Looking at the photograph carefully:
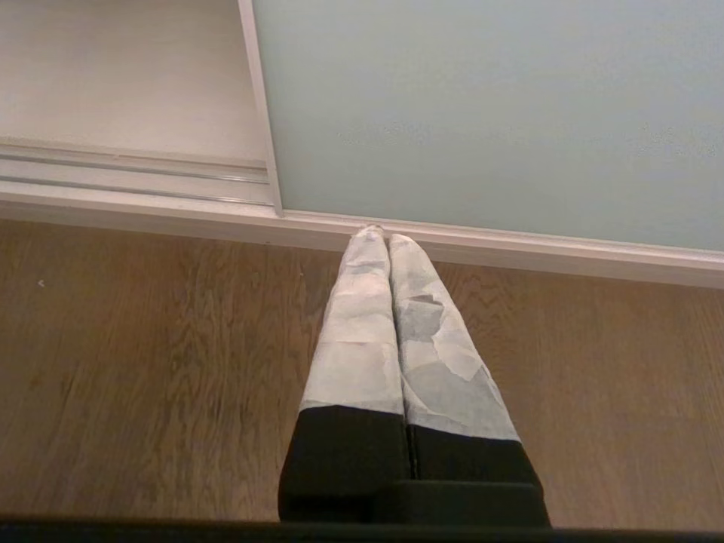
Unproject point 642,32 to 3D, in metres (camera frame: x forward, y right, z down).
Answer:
(0.430, 0.244, -0.209)

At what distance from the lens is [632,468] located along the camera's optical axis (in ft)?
2.301

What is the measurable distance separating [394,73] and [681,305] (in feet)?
2.129

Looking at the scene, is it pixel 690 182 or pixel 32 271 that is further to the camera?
pixel 32 271

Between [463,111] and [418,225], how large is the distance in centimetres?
23.4

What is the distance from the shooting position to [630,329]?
793 millimetres

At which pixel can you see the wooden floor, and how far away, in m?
[80, 361], 0.695 m

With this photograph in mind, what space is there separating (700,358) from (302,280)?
2.120 feet

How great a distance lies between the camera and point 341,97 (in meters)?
0.520

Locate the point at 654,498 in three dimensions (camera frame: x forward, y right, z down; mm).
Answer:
(686, 407, 317)

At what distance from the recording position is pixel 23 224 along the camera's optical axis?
78.6cm

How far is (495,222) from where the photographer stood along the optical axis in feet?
2.344

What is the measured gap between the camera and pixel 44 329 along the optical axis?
2.334 feet

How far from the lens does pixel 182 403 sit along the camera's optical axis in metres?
0.683

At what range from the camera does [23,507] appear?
57.9cm

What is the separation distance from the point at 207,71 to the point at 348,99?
1.526 ft

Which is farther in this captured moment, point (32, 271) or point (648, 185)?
point (32, 271)

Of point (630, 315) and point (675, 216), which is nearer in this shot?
point (675, 216)
